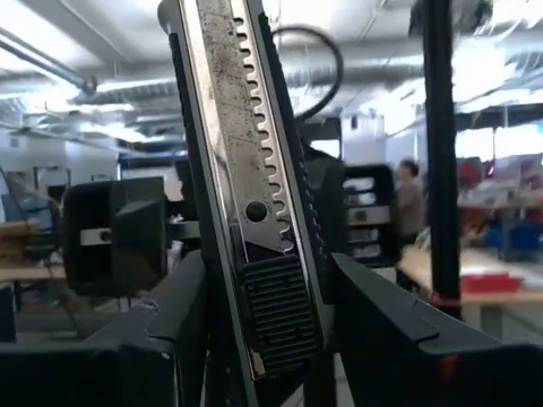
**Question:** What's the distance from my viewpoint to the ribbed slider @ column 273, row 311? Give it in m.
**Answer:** 0.092 m.

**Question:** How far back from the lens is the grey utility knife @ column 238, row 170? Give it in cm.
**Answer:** 9.5 cm.

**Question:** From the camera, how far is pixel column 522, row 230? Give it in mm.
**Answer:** 4375 mm.

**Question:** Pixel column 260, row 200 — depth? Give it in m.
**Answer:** 0.094 m.

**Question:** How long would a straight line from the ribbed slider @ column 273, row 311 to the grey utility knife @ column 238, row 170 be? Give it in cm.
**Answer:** 3.7 cm.

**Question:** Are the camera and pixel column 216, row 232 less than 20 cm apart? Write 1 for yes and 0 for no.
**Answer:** 1

